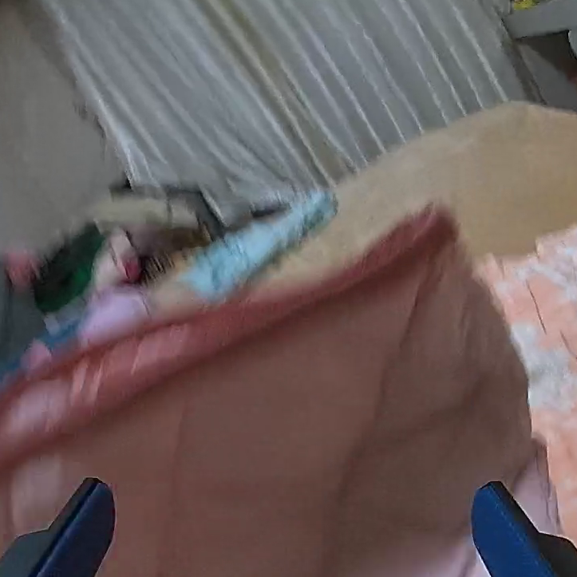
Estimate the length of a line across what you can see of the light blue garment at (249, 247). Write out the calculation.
Actual size ~ 46.3 cm
Endpoints: (193, 290), (324, 191)
Size in the image = sqrt((324 - 193)**2 + (290 - 191)**2) = 164 px
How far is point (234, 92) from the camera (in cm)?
237.5
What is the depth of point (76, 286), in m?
2.051
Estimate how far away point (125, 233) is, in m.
2.222
